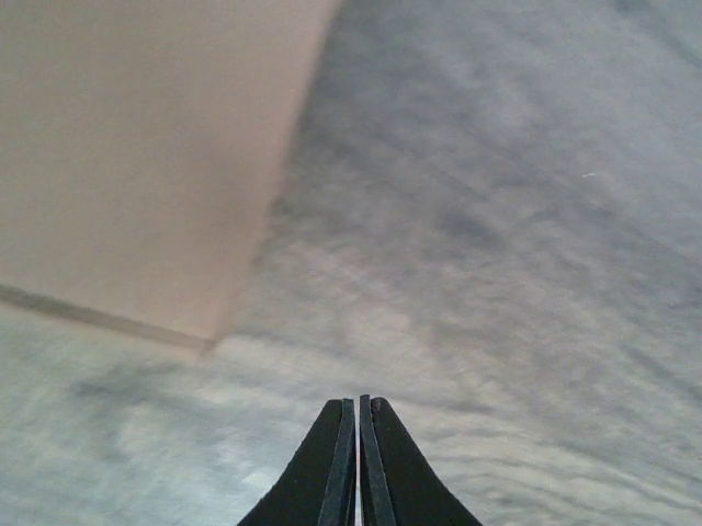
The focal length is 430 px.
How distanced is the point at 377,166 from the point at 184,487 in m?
0.168

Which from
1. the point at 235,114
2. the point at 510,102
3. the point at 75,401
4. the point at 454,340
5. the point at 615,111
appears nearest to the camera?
the point at 75,401

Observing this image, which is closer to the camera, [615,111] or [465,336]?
[465,336]

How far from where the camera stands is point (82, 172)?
173 mm

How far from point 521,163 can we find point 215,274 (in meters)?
0.174

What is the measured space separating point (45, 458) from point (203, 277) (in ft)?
0.296

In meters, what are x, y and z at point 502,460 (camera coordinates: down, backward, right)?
(0.102, -0.224, 0.078)

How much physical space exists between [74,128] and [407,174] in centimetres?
14.8

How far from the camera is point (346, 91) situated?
0.211 m

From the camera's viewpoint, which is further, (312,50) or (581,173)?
(581,173)

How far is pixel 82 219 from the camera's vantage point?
17.2cm

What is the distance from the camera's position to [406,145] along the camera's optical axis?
0.718 feet

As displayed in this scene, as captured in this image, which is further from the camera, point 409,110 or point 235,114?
point 409,110

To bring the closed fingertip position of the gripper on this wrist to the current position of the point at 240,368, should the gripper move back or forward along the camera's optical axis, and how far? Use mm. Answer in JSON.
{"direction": "forward", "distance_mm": 92}

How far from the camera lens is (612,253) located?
10.11 inches

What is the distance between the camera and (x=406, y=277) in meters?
0.214

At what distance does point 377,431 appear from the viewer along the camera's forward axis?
0.073 metres

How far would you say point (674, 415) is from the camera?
26.3 centimetres

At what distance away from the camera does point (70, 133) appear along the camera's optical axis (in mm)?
173

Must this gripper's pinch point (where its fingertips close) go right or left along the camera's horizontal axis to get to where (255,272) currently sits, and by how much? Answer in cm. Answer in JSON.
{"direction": "left", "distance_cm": 4.5}

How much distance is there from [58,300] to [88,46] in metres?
0.106

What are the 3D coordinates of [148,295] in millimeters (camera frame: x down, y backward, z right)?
(12, -178, -86)

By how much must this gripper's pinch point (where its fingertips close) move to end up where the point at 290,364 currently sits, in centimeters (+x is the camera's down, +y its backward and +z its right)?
(0.9, -9.9, -3.0)

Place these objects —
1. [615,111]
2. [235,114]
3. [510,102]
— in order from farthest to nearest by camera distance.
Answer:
[615,111] → [510,102] → [235,114]

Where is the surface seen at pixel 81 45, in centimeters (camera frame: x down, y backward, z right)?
(-9.2, -17.6, -11.4)

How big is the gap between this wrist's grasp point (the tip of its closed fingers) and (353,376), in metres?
0.109

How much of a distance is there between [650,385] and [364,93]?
0.241m
